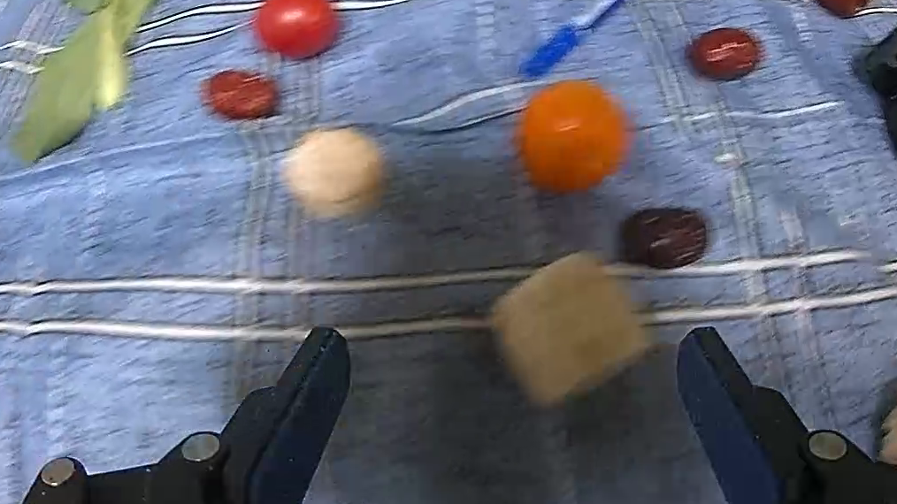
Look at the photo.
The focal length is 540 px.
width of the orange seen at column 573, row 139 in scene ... 3.3 centimetres.
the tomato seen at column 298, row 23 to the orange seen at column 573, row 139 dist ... 10.6 centimetres.
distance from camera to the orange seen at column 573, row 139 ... 15.3 centimetres.
